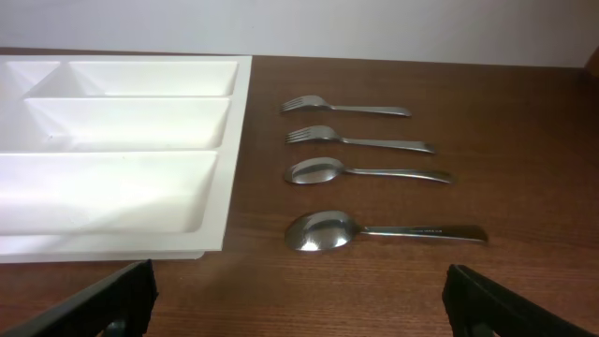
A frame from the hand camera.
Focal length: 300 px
### In this image, is pixel <388, 307> over 39 cm away from the camera?
(A) Yes (B) No
(B)

### What's the distance from my viewpoint to pixel <29, 28>?
(A) 55.6 cm (B) 34.0 cm (C) 12.7 cm (D) 20.7 cm
(A)

### Is it pixel <573, 159> or pixel <564, 288> that's farther from the camera?
(A) pixel <573, 159> (B) pixel <564, 288>
(A)

### What's the range from the camera to pixel <183, 157>?
(A) 63.2 cm (B) 29.3 cm
(B)

